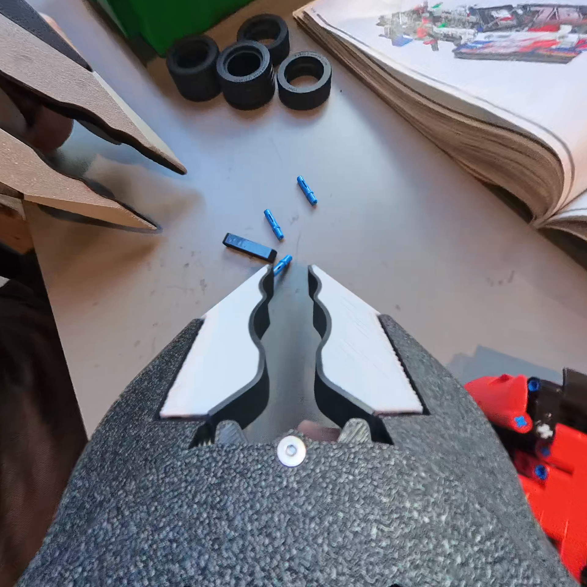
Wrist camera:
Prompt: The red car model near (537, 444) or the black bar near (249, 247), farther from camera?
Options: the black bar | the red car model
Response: the black bar

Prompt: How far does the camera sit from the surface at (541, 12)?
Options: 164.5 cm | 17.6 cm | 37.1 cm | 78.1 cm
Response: 17.6 cm

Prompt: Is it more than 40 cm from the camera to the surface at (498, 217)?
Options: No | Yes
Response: No

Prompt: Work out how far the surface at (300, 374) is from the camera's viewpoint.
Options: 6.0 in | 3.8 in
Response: 6.0 in

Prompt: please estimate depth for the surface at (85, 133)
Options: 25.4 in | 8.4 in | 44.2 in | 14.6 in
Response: 8.4 in

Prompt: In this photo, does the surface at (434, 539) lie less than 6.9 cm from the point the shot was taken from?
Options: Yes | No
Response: Yes

